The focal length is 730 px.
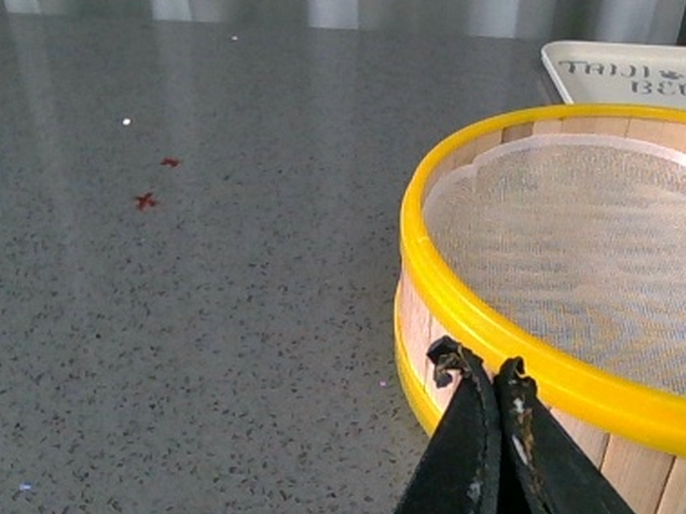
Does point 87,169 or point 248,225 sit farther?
point 87,169

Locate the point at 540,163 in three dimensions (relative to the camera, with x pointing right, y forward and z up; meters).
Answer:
(0.096, 0.345, 0.046)

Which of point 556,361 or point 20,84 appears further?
point 20,84

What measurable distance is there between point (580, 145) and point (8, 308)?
273 mm

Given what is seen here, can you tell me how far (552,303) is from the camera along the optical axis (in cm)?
27.5

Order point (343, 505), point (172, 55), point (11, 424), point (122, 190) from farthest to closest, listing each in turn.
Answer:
1. point (172, 55)
2. point (122, 190)
3. point (11, 424)
4. point (343, 505)

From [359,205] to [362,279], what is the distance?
7.1cm

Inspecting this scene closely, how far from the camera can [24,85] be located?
0.56 metres

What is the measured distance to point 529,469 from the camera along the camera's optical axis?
3.01 inches

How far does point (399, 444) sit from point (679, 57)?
52.9cm

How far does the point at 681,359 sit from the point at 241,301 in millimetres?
184

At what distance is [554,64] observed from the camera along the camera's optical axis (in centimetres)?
62.2

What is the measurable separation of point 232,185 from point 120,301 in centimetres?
11.6

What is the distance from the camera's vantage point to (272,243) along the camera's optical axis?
1.206 ft

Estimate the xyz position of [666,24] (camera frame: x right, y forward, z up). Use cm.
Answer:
(30.3, 64.4, 21.8)

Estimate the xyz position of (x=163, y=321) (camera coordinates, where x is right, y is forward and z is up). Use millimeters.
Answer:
(-75, 316, -27)

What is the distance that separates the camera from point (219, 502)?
0.24m

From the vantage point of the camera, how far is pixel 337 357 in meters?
0.29

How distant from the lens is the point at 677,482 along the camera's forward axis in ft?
0.61

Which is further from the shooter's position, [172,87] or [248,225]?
[172,87]

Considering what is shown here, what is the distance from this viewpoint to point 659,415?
0.583 feet

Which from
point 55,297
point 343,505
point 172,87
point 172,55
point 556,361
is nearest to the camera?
point 556,361

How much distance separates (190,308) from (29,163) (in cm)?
18.6
